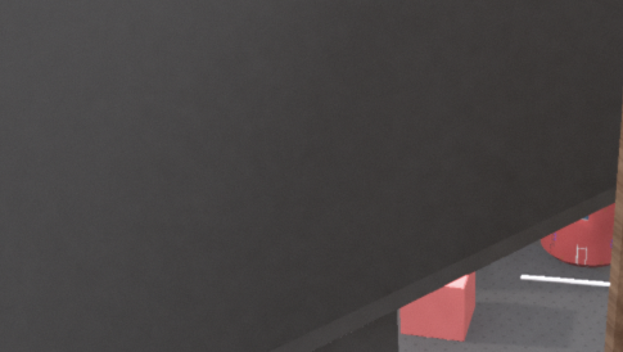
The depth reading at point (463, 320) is 681 mm.
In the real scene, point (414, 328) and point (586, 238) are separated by 150 mm, point to point.
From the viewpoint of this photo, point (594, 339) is 681 mm away.
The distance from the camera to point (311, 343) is 474 mm.
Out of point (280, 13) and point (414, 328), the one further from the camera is point (414, 328).
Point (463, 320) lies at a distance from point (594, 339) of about 89 mm.
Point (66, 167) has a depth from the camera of 370 mm.
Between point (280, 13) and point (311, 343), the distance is 158 mm.
